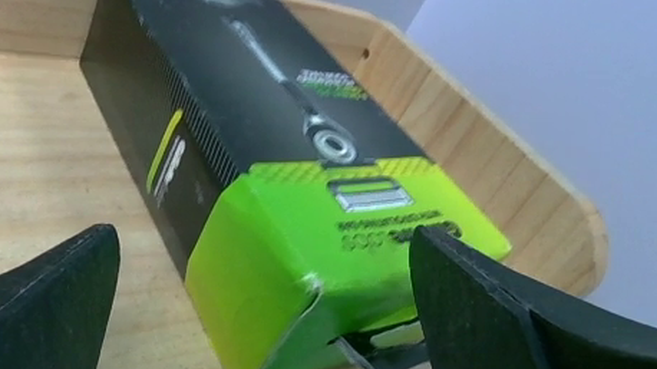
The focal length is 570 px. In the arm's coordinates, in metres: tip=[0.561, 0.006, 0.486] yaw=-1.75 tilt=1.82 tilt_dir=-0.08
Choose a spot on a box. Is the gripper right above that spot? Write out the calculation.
Box: pixel (287, 190)
Going straight down, the gripper lands at: (190, 348)
Gap right in the image ~ 0.012 m
Gap up in the image ~ 0.024 m
Image right, in the arm's axes = (cos(yaw), sin(yaw)) = (cos(-1.75), sin(-1.75)) = (-0.178, -0.984)
Image up, in the arm's axes = (-sin(yaw), cos(yaw)) = (0.984, -0.178)
Move = gap right * image right + gap up * image up = 0.012 * (-0.178, -0.984) + 0.024 * (0.984, -0.178) = (0.021, -0.016) m
Goal = tip + move = (0.561, 0.006) + (0.021, -0.016) = (0.582, -0.010) m
Length of the move = sqrt(0.021**2 + (-0.016)**2) = 0.026 m
Lined up (within 0.02 m)? 0.026 >= 0.02, so no
